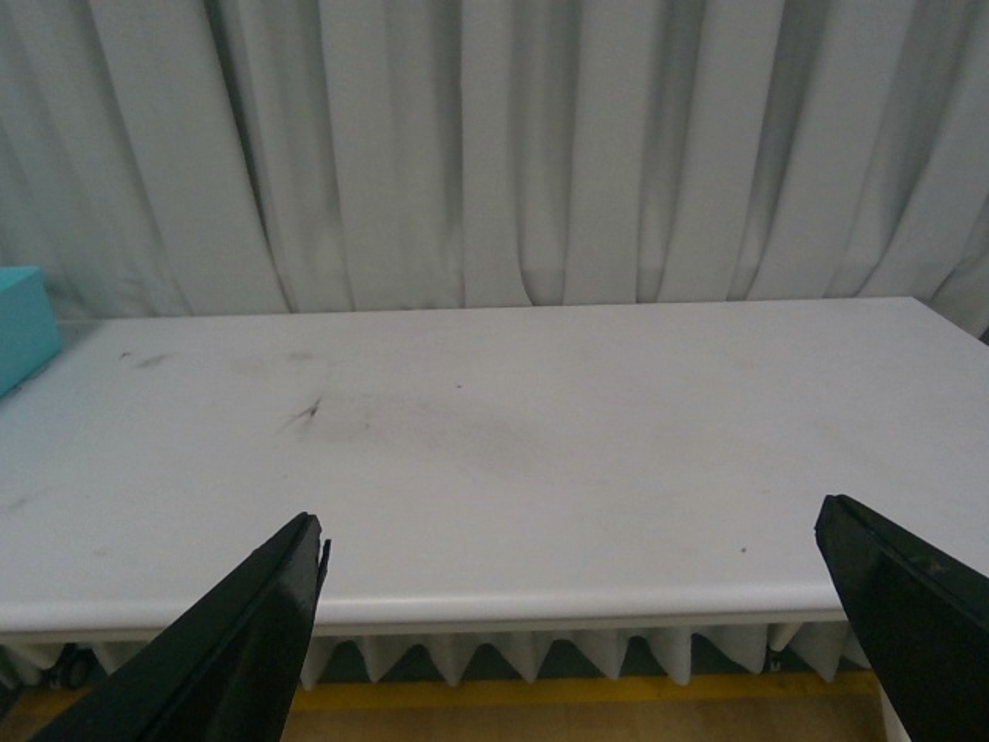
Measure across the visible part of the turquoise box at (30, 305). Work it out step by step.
Physical size ≈ 11.4 cm
Opposite edges: (30, 268), (30, 374)
Size in pixels = 374 - 268 = 106 px
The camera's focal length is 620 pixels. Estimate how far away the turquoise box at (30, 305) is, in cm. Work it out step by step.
Depth = focal length · physical size / size in pixels = 620 · 11.4 / 106 = 66.7 cm
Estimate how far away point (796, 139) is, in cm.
64.3
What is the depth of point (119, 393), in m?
0.635
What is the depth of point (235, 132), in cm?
62.8
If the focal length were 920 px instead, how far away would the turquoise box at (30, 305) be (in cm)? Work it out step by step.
Depth = focal length · physical size / size in pixels = 920 · 11.4 / 106 = 98.9 cm
